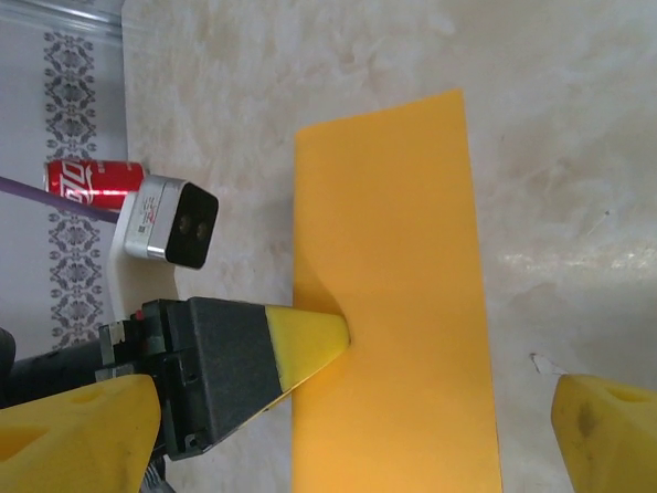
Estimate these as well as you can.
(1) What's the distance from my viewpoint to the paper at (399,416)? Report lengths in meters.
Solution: Roughly 0.210 m.
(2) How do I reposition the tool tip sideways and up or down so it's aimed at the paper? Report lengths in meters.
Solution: The move is 0.022 m right and 0.099 m down.
